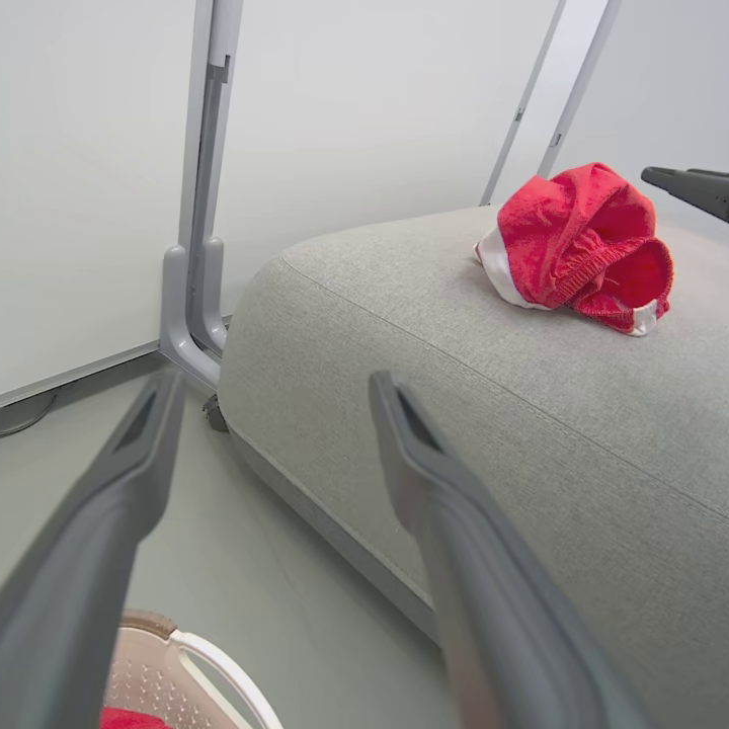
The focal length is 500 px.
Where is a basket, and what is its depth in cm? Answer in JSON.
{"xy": [160, 686], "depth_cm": 37.0}
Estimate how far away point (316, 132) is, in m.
0.844
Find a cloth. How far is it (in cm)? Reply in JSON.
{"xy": [570, 251], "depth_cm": 41.6}
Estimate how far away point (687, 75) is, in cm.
107.8
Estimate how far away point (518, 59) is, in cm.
121.4
